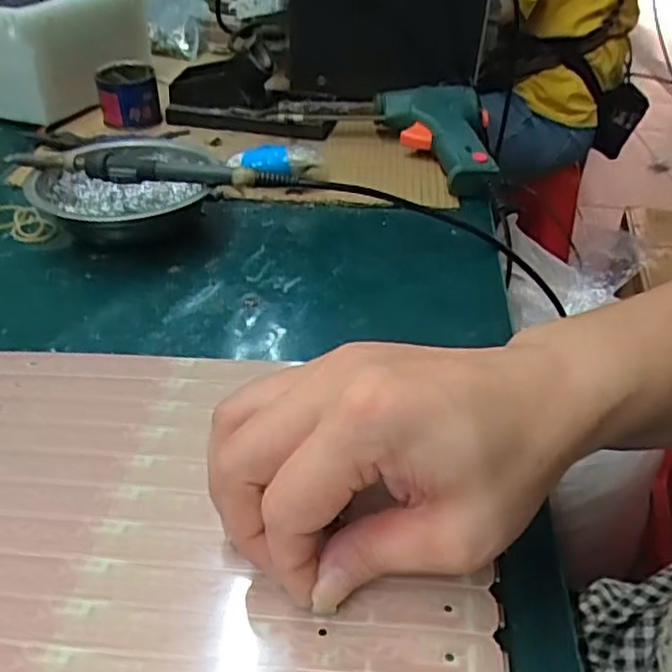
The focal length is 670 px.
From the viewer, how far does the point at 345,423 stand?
0.196 meters

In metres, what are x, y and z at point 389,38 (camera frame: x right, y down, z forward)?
(0.057, -0.317, 0.710)

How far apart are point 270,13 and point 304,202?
0.289 meters

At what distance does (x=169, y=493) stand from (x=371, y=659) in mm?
107

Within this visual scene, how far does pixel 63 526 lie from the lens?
0.264 m

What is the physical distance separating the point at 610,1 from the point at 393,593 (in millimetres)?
1273

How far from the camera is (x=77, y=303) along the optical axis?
402 mm

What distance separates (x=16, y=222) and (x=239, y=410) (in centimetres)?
31.9

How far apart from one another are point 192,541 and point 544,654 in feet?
0.446

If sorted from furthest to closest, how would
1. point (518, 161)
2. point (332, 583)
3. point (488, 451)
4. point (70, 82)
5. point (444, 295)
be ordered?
point (518, 161) > point (70, 82) > point (444, 295) > point (332, 583) > point (488, 451)

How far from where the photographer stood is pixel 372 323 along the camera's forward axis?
0.407m

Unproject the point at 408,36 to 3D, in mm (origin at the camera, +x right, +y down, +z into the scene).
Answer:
(78, -324, 721)

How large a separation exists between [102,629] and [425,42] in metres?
0.704

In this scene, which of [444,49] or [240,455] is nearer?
[240,455]

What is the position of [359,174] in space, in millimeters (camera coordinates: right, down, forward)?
(20, -138, 570)

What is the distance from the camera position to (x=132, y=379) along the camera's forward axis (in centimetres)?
33.4

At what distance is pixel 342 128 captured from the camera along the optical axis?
59.5 cm

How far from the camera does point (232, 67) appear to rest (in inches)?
22.31

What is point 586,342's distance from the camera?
9.76 inches

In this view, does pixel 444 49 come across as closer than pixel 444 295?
No

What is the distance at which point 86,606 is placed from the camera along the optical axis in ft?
0.778

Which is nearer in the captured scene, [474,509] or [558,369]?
[474,509]

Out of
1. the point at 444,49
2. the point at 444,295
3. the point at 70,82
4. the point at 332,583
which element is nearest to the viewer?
the point at 332,583
